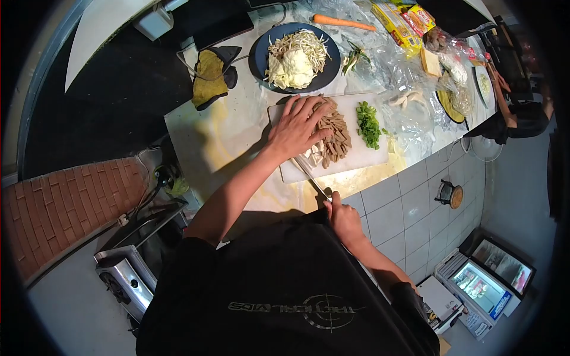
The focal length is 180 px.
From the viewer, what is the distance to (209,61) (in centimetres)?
35.9

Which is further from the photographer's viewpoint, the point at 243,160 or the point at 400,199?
the point at 400,199

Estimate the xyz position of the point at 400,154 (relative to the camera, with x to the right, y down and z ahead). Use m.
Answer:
(0.342, -0.063, 0.449)

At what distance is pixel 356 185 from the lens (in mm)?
459

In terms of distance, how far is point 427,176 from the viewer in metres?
1.379

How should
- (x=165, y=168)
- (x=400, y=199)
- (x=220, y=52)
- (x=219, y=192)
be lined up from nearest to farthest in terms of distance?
(x=219, y=192), (x=220, y=52), (x=165, y=168), (x=400, y=199)

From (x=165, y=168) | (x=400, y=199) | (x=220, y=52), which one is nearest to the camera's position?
(x=220, y=52)

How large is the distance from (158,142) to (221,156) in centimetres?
104.7

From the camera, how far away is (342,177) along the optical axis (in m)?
0.453

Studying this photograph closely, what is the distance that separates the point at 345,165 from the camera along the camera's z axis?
439mm

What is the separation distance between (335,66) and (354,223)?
0.370 metres

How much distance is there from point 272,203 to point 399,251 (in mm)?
1764

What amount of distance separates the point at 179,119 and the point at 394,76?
0.593 metres

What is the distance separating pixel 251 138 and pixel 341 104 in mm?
237

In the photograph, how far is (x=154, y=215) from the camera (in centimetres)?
123.7

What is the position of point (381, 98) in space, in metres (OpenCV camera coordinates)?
(0.271, -0.210, 0.414)

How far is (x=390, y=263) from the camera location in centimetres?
34.4

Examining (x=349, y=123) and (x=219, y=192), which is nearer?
(x=219, y=192)

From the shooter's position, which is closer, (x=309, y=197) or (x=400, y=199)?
(x=309, y=197)

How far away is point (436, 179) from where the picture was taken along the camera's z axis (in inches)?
54.42

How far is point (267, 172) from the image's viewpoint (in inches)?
14.54

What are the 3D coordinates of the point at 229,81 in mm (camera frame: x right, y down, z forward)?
(-129, -229, 388)

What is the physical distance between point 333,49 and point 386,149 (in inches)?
11.47
